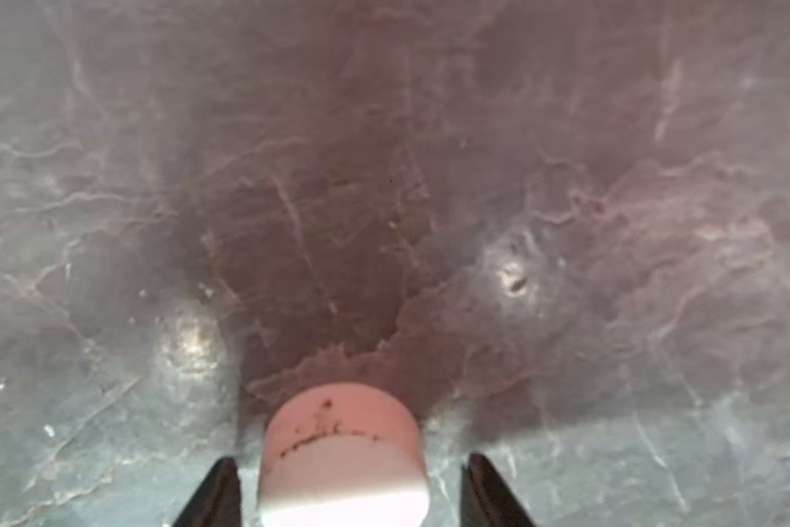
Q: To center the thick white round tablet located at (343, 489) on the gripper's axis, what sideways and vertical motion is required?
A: 0.1 centimetres right / 0.9 centimetres up
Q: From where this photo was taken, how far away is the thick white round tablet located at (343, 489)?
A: 8.5 centimetres
